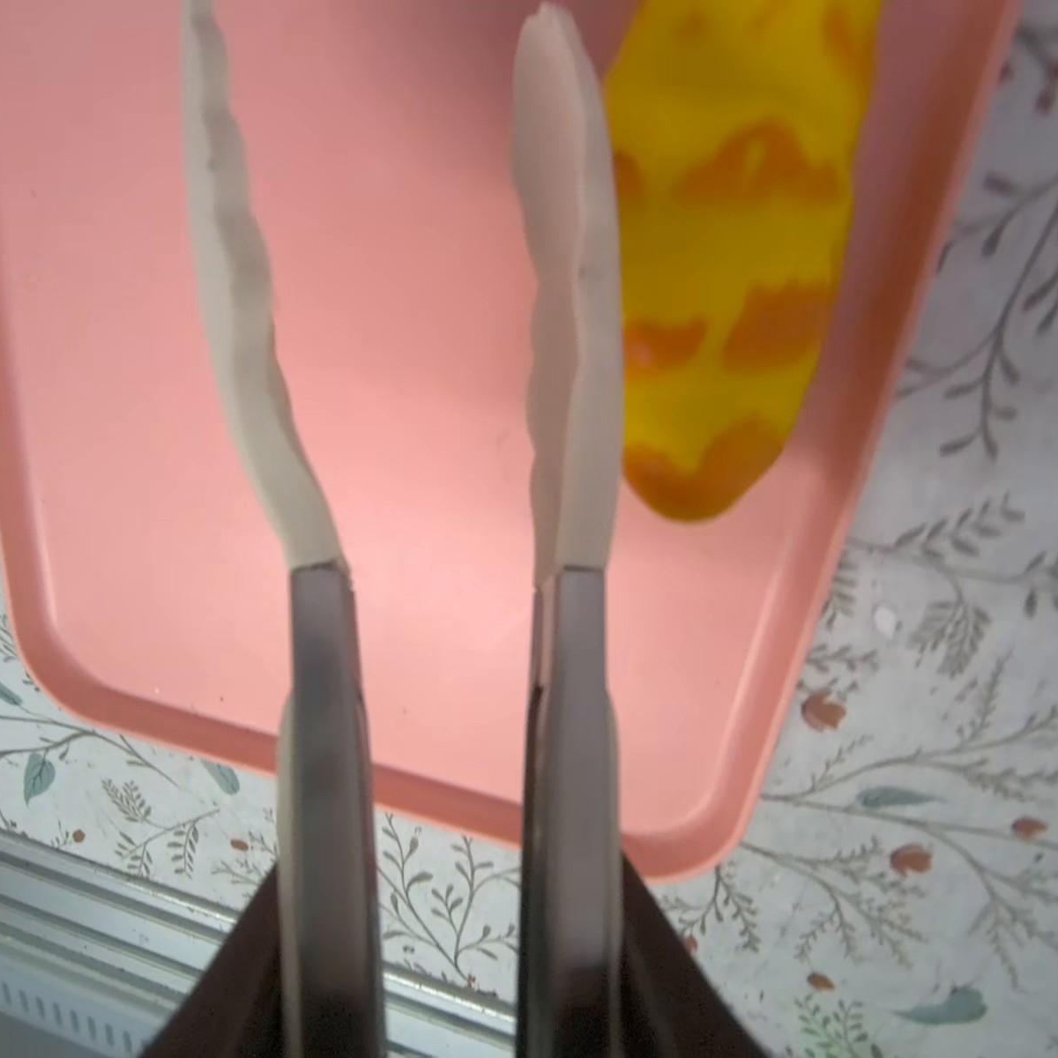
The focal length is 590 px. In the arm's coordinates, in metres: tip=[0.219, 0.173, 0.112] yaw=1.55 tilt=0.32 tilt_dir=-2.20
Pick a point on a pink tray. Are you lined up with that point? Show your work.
Pink tray: at (139, 548)
Where the gripper would land: (529, 595)
Gap right in the image ≈ -0.141 m
Gap up in the image ≈ 0.003 m
Image right, in the arm's axes = (cos(yaw), sin(yaw)) = (cos(1.55), sin(1.55)) = (0.021, 1.000)
Image up, in the arm's axes = (-sin(yaw), cos(yaw)) = (-1.000, 0.021)
Move = gap right · image right + gap up · image up = -0.141 · (0.021, 1.000) + 0.003 · (-1.000, 0.021) = (-0.006, -0.141) m
Goal = tip + move = (0.219, 0.173) + (-0.006, -0.141) = (0.213, 0.032) m
Length of the move = √((-0.006)² + (-0.141)²) = 0.141 m
Lined up (within 0.02 m)? 0.141 ≥ 0.02, so no
